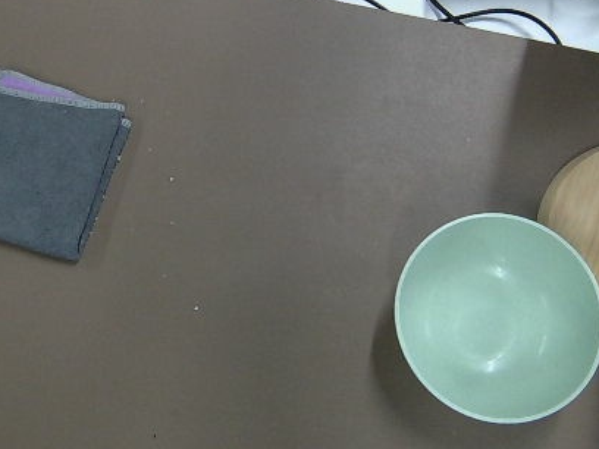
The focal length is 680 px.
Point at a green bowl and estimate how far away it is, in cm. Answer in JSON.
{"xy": [499, 313], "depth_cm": 47.6}
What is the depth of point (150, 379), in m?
0.48
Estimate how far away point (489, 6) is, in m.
0.66
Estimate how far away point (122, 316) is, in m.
0.50
